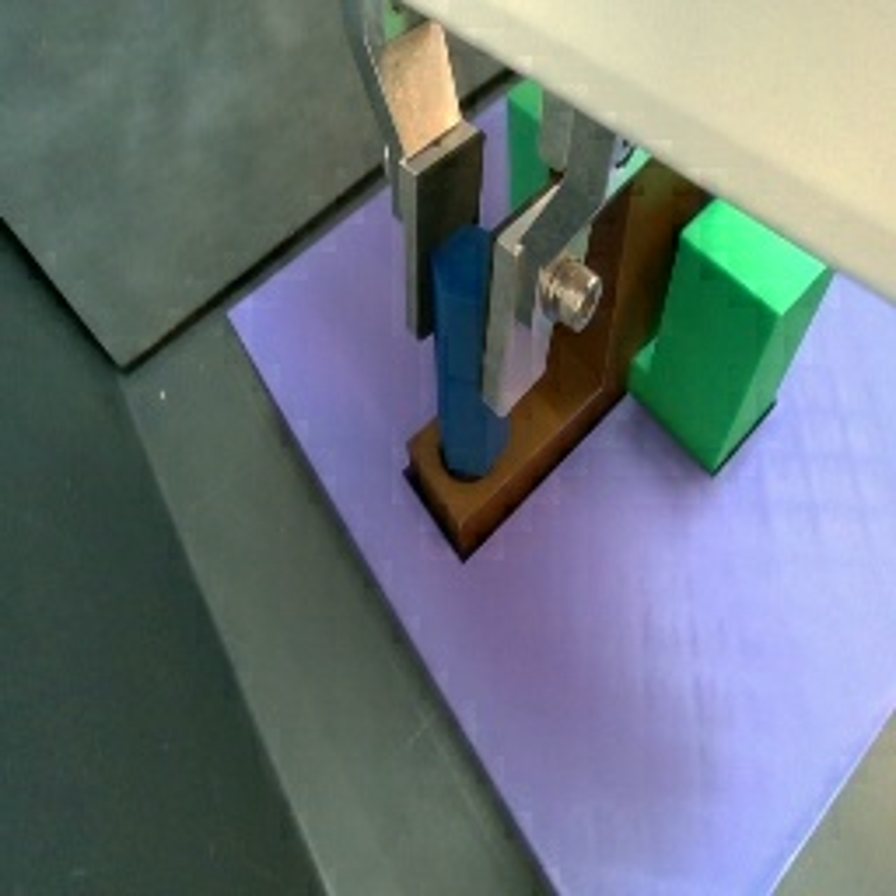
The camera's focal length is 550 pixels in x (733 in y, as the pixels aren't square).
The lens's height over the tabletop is 214 mm.
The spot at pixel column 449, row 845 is 0 mm above the tabletop.
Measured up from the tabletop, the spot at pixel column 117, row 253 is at 35 mm.
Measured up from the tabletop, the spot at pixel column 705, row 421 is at 70 mm.
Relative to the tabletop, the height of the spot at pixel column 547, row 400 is 65 mm.
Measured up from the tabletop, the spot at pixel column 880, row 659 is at 52 mm.
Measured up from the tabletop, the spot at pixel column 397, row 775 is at 0 mm.
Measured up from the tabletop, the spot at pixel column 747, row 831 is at 52 mm.
